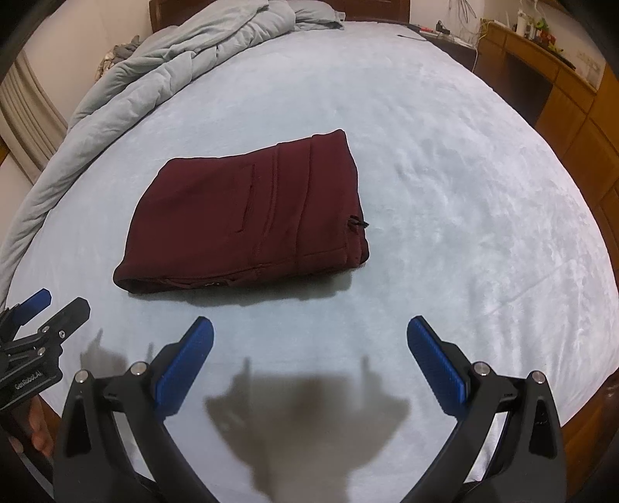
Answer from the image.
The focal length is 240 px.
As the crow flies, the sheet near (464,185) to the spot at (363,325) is 25.3 centimeters.
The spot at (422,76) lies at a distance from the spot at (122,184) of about 81.7 centimeters.
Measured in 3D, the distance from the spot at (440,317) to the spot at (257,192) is 22.8 centimeters.
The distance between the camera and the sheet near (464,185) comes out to 28.9 centimeters.
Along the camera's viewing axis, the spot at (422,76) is 48.1 centimeters out.
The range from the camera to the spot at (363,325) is 22.4 centimeters.
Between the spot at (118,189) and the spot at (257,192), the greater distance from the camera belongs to the spot at (118,189).
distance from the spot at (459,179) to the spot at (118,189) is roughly 64.4 centimeters
